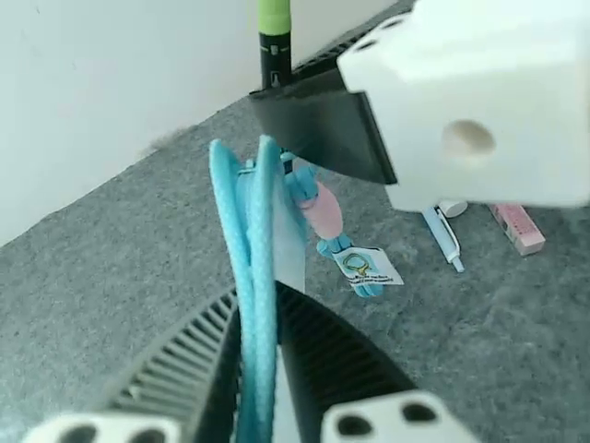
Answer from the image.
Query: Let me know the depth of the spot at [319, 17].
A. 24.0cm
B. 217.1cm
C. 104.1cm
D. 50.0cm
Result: D
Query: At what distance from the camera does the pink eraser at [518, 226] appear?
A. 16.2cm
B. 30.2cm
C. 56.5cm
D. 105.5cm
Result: B
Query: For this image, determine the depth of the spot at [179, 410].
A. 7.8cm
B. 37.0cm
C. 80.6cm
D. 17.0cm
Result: A
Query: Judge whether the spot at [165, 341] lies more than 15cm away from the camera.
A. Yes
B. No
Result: B
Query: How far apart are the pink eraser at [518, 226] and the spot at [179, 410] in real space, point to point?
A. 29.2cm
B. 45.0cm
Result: A
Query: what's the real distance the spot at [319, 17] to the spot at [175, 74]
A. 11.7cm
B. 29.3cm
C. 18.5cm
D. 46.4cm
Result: C
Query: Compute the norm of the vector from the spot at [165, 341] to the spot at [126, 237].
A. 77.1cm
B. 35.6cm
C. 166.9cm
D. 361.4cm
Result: B
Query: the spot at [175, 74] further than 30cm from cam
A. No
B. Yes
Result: B
